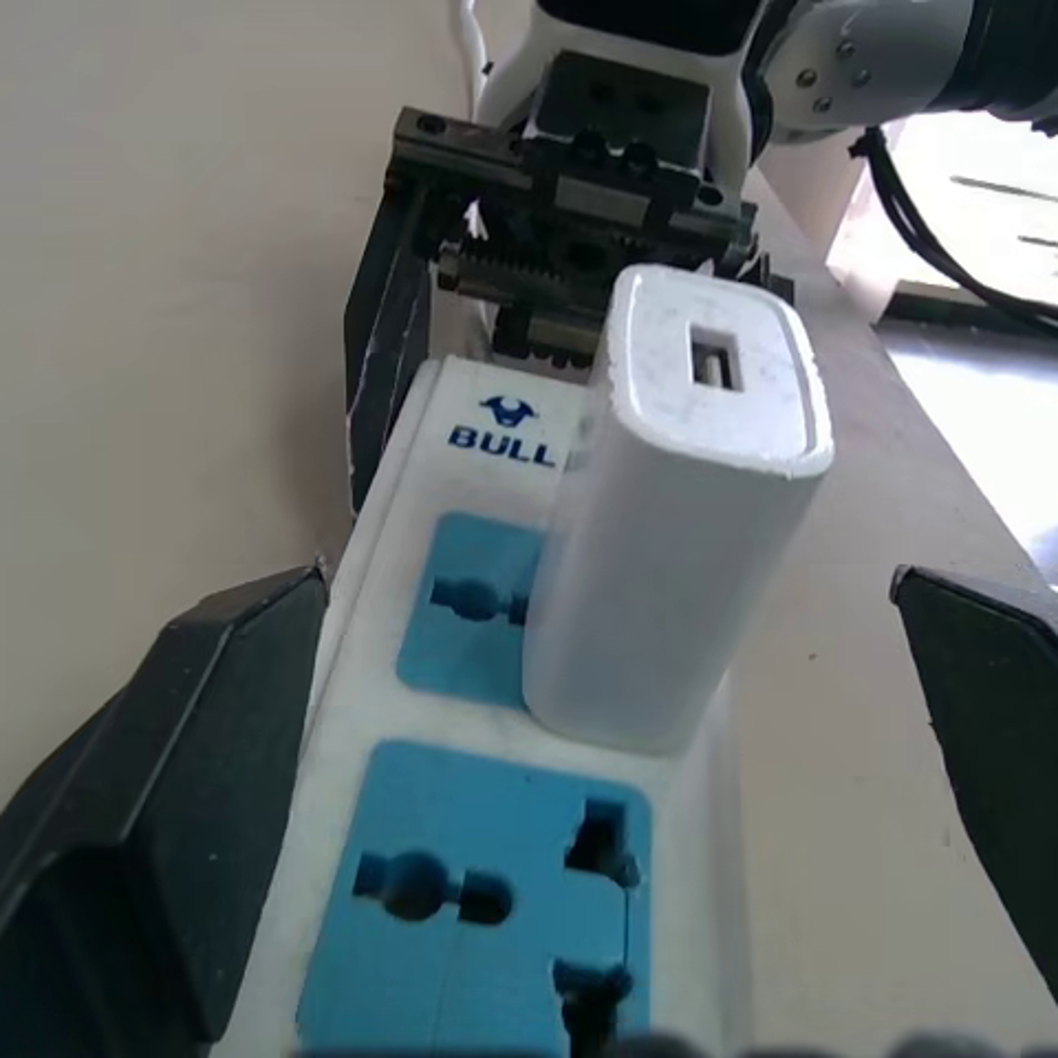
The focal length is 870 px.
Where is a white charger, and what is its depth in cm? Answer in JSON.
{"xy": [699, 457], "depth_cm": 8.5}
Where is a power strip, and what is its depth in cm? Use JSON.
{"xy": [486, 430], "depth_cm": 15.0}
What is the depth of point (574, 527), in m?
0.098
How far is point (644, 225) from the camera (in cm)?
18.1
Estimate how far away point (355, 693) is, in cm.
11.0
